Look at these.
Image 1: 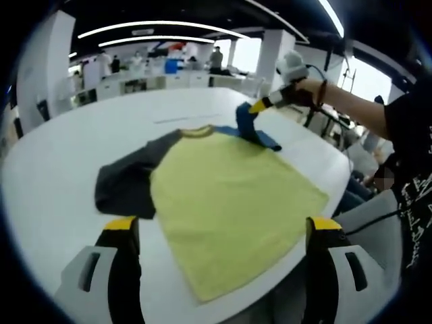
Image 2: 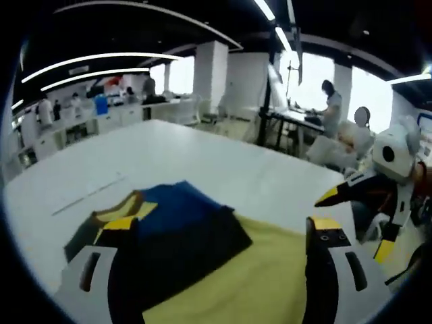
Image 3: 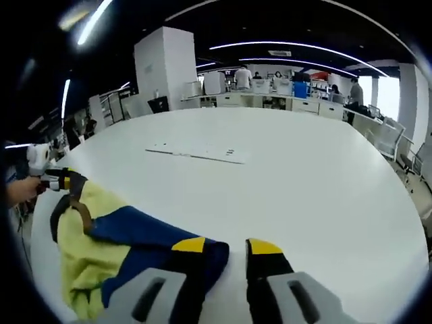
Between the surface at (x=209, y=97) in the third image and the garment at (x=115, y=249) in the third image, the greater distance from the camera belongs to the surface at (x=209, y=97) in the third image.
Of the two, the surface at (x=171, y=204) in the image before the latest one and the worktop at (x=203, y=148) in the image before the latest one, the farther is the worktop at (x=203, y=148) in the image before the latest one.
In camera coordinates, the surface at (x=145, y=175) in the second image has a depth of 348 millimetres.
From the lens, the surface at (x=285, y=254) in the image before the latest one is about 177 millimetres away.
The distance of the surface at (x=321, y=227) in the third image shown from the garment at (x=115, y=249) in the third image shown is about 254 millimetres.
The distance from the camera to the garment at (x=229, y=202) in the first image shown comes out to 266 millimetres.
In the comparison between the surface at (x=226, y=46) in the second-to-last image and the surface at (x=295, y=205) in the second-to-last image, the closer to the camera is the surface at (x=295, y=205) in the second-to-last image.
